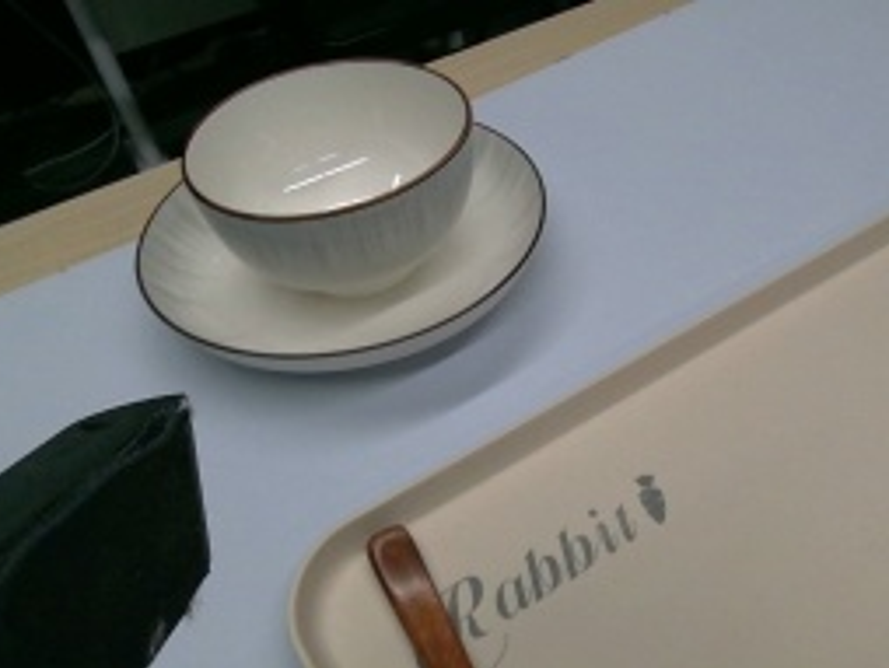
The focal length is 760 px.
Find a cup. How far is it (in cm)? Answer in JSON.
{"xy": [330, 152], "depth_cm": 34.1}
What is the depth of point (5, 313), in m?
0.36
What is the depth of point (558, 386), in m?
0.30
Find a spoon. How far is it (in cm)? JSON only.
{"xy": [397, 557], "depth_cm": 24.9}
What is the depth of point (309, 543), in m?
0.26
